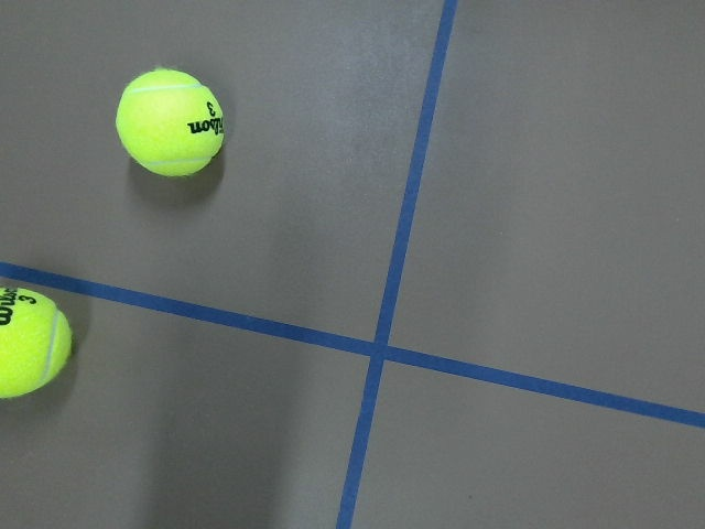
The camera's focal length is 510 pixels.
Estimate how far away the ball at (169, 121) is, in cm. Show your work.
Actual size ≈ 6.6 cm
Endpoints: (134, 158), (205, 86)
Size in the image = √((205 - 134)² + (158 - 86)²) = 101 px
Distance from the camera = focal length × actual size / size in the image = 510 × 6.6 / 101 = 33.3 cm
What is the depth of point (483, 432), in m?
0.359
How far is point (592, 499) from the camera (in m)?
0.356
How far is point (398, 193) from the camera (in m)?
0.381
